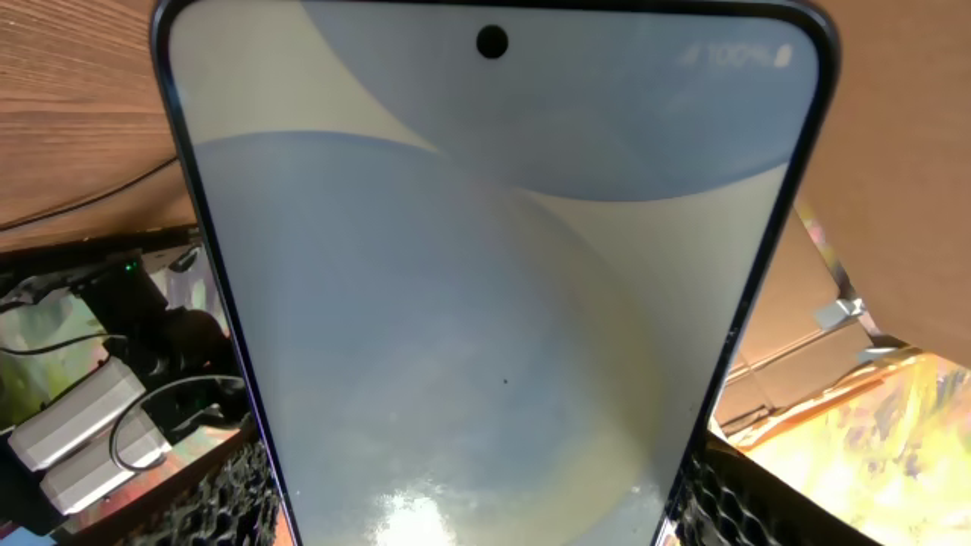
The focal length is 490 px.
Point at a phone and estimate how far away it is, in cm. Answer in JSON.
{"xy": [493, 173], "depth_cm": 6.1}
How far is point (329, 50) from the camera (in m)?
0.055
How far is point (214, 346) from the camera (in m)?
0.513
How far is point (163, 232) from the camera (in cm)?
56.2
